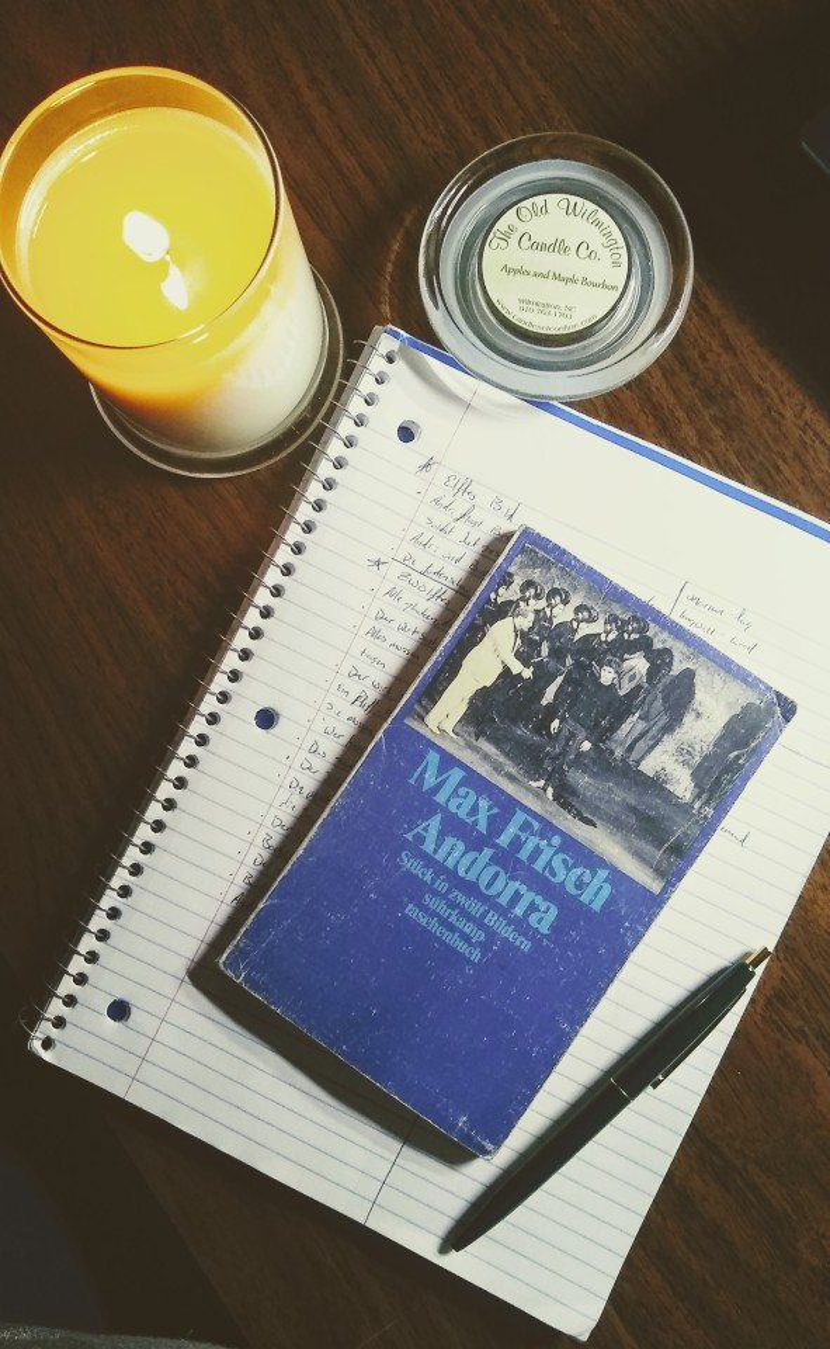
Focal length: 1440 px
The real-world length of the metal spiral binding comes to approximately 27 centimeters.
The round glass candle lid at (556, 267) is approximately 9 centimeters in width.
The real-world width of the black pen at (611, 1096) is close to 1 centimeter.
